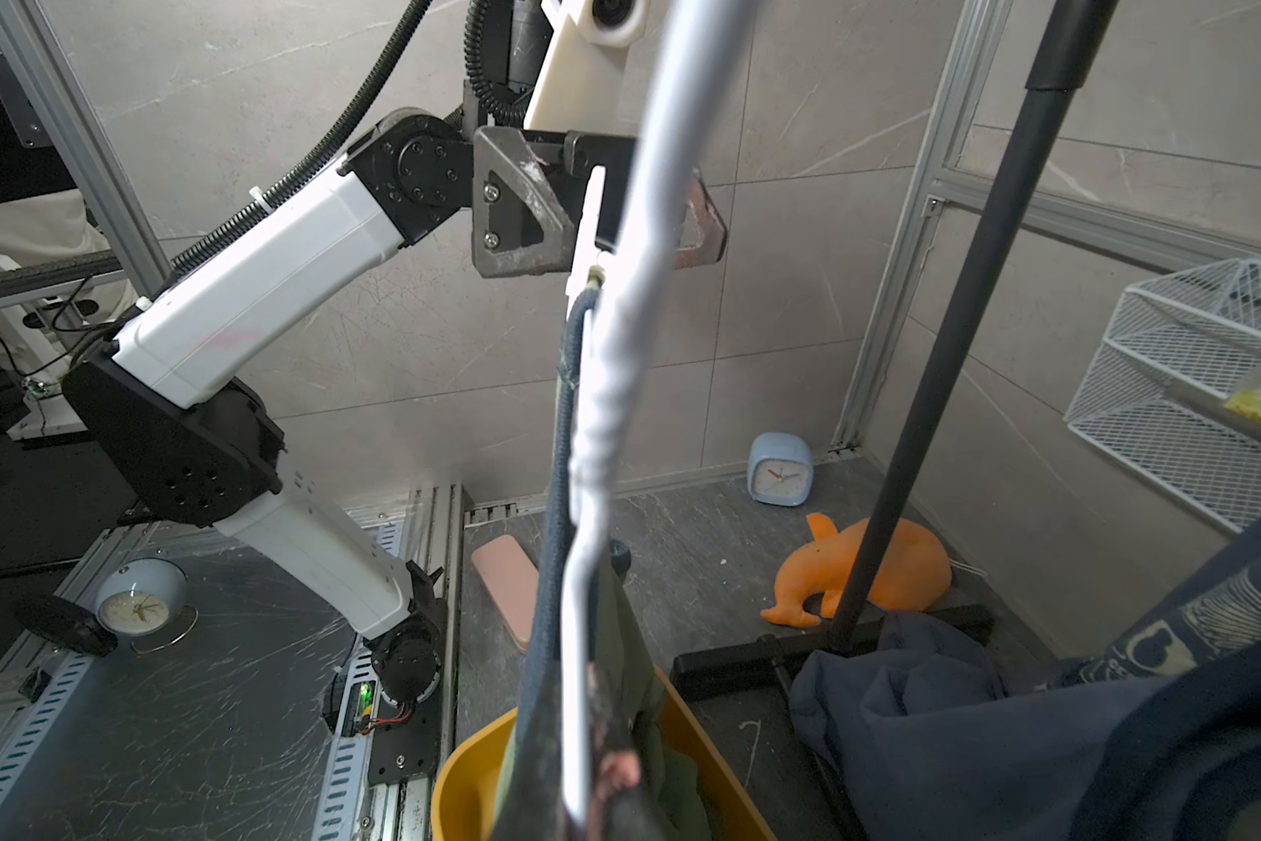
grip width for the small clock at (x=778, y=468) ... 9.5 centimeters.
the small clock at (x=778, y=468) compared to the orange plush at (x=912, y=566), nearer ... The orange plush.
